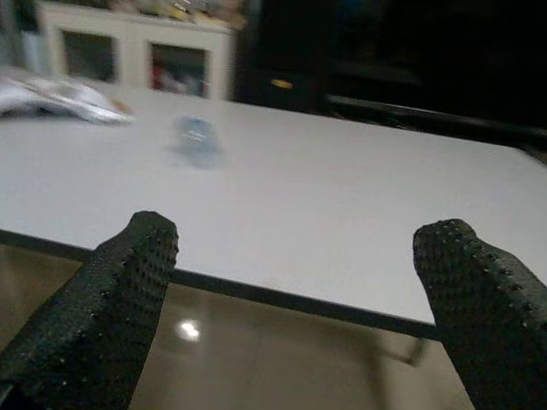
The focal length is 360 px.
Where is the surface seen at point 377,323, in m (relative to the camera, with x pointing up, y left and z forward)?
(-0.094, -0.082, 0.282)

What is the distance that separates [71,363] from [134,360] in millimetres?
21

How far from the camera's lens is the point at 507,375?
0.215 ft

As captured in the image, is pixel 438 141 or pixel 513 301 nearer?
pixel 513 301

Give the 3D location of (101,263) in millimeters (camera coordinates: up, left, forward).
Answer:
(-12, 35, 72)

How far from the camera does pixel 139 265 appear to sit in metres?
0.08

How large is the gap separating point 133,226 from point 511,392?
8.6cm

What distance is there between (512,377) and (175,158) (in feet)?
1.62

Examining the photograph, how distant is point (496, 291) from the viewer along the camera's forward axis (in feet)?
0.23

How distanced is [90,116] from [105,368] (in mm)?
666

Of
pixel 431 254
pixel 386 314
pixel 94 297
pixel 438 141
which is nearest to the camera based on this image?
pixel 94 297

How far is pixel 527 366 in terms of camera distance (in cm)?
6.1

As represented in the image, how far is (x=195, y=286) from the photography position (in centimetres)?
29.9

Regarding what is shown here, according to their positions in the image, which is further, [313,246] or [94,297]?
[313,246]

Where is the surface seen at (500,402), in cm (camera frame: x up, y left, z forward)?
(-3.7, -4.3, 6.8)

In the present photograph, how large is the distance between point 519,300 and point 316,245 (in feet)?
0.95

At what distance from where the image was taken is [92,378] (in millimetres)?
61

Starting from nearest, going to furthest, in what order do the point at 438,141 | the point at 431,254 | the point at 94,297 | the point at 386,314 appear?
the point at 94,297 < the point at 431,254 < the point at 386,314 < the point at 438,141

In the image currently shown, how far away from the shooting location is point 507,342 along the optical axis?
66mm

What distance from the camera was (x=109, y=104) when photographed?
2.281 feet

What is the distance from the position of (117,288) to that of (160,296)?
0.02 m

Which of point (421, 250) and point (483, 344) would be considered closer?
point (483, 344)

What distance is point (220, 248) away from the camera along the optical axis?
0.33 metres
